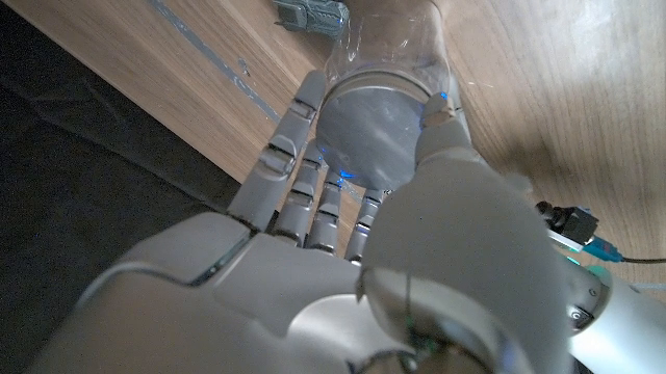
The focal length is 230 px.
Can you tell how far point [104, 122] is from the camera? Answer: Looks like 16.2 inches.
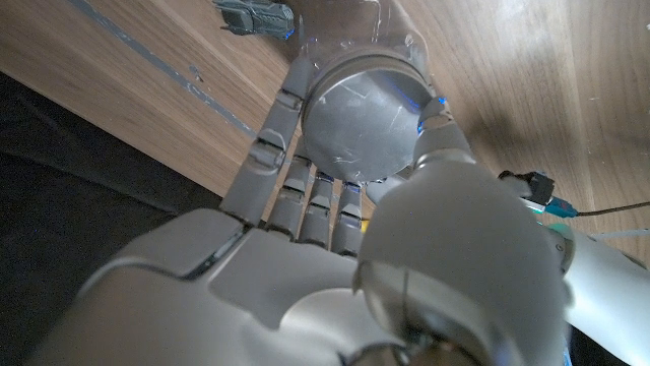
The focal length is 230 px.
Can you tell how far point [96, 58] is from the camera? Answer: Looks like 11.7 inches.
